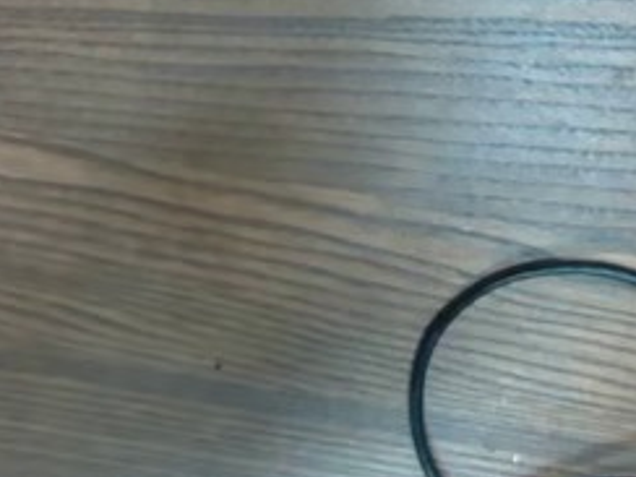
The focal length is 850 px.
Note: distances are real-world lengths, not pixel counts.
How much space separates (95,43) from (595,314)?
0.634 ft

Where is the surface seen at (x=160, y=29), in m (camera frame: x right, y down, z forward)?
(-0.050, -0.068, 0.290)

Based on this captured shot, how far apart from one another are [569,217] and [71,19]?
17.8cm

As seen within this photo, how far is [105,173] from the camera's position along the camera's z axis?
0.298 meters

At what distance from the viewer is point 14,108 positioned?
0.973 ft

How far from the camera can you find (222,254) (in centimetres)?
29.9

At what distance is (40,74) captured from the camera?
0.294m

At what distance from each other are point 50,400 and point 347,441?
4.16 inches

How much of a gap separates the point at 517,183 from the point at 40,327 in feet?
0.565

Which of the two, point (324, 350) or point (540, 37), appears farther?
point (324, 350)

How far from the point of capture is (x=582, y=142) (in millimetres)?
285

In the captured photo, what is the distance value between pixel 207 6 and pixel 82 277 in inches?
3.97

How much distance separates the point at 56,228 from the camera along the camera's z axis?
0.990 feet

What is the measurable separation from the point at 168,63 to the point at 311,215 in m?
0.068

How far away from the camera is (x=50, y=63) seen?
294 mm

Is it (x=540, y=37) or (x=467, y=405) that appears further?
(x=467, y=405)

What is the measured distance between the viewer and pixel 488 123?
0.286m

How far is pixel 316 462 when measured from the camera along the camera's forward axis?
30.8 cm

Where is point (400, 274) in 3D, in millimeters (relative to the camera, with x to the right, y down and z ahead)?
(29, 13, 296)

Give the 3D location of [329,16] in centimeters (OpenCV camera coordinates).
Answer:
(0.5, -7.3, 28.5)

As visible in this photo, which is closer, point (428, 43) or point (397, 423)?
point (428, 43)
